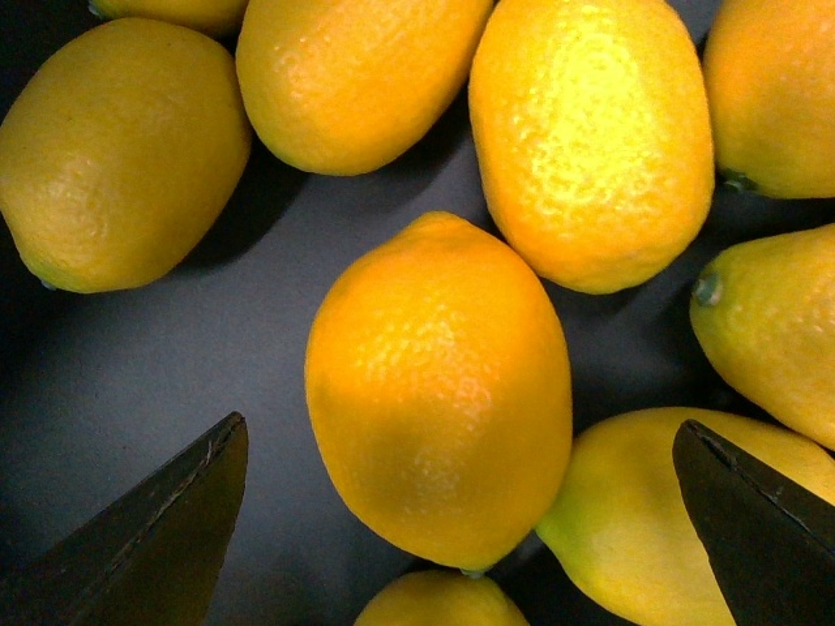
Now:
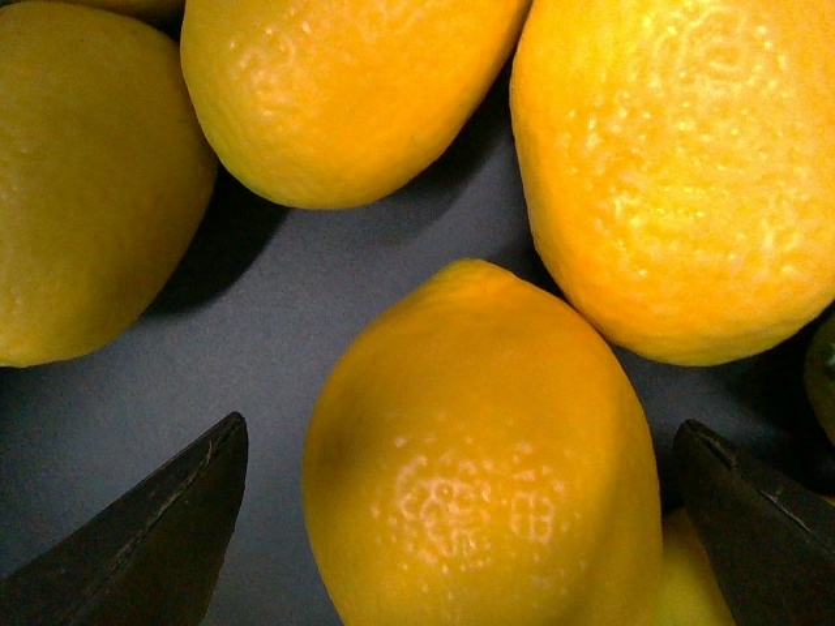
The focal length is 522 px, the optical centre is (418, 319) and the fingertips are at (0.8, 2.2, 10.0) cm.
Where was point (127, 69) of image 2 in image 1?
[197, 67]
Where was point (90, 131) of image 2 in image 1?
[170, 108]
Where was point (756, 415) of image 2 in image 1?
[664, 357]
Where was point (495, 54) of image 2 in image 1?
[457, 64]
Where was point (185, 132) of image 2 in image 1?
[233, 114]
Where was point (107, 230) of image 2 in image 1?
[172, 180]
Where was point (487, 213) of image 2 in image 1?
[457, 190]
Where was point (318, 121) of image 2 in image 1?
[332, 103]
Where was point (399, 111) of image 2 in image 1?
[389, 99]
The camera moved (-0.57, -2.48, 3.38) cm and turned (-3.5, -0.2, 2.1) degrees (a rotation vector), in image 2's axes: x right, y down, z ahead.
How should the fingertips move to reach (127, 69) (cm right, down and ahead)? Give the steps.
In image 1: (197, 67)
Lens distortion: small
With the camera's turn undone = (197, 67) rotated by (3.5, 0.2, -2.1) degrees = (182, 35)
Parallax in x = 182 - 127 = 55 px
Pixels from centre = 182 - 418 = -236 px
Depth = (focal length * move right - pixels from centre * move ahead) / parallax = (522 * (-0.57) - (-236) * 3.38) / 55 = (-297.54 - (-797.68)) / 55 = 500.14 / 55 = 9.1 cm
Right of the camera = (x - centre x) * depth / focal length = (127 - 418) * 9.1 / 522 = -5.1 cm
Down from the camera = (y - centre y) * depth / focal length = (69 - 319) * 9.1 / 522 = -4.4 cm
From the fingertips = (right, down, depth) - fingertips = (-5.1, -4.4, 9.1) - (0.8, 2.2, 10.0) = (-5.9, -6.6, -0.9) cm
Is that point where the fingertips would close? no
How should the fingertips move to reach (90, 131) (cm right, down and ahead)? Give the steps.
In image 1: (170, 108)
Lens distortion: small
With the camera's turn undone = (170, 108) rotated by (3.5, 0.2, -2.1) degrees = (157, 80)
Parallax in x = 157 - 90 = 67 px
Pixels from centre = 157 - 418 = -261 px
Depth = (focal length * move right - pixels from centre * move ahead) / parallax = (522 * (-0.57) - (-261) * 3.38) / 67 = (-297.54 - (-882.18)) / 67 = 584.64 / 67 = 8.7 cm
Right of the camera = (x - centre x) * depth / focal length = (90 - 418) * 8.7 / 522 = -5.5 cm
Down from the camera = (y - centre y) * depth / focal length = (131 - 319) * 8.7 / 522 = -3.1 cm
From the fingertips = (right, down, depth) - fingertips = (-5.5, -3.1, 8.7) - (0.8, 2.2, 10.0) = (-6.3, -5.3, -1.3) cm
Is that point where the fingertips would close? no
